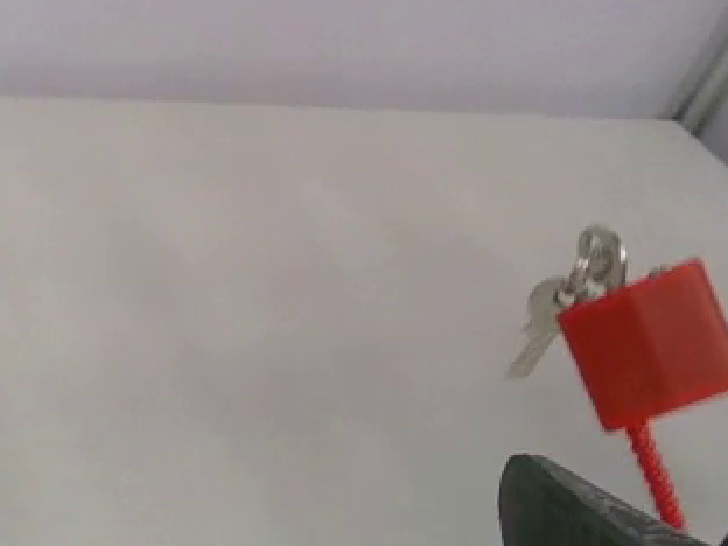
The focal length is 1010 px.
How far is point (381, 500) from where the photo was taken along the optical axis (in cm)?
45.3

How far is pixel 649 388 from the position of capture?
0.766ft

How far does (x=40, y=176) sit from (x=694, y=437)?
1.274 ft

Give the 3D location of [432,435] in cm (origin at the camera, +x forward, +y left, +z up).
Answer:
(49.9, -3.2, -8.1)

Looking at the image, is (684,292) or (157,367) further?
(157,367)

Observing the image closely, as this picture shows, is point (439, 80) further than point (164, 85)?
Yes

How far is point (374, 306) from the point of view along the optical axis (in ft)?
1.850

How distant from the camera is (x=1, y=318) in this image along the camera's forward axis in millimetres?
455

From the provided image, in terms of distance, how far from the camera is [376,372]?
521 mm

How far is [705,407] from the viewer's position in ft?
1.970

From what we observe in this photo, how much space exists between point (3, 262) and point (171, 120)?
19.0cm

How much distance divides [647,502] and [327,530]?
179mm

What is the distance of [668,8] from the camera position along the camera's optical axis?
33.16 inches

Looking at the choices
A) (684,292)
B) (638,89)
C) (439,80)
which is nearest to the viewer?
(684,292)

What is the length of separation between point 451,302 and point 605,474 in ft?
0.432

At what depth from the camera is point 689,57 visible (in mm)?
895

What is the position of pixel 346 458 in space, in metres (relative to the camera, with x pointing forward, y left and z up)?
(0.466, 0.009, -0.087)

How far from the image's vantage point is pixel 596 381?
0.238m

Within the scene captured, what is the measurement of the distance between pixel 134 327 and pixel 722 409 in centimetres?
34.2

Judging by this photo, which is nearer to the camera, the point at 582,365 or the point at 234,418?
the point at 582,365

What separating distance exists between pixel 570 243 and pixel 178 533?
1.250 feet

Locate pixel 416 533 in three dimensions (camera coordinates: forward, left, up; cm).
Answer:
(44.5, -2.2, -11.6)

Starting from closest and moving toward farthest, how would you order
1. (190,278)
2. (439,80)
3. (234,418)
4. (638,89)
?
(234,418) → (190,278) → (439,80) → (638,89)
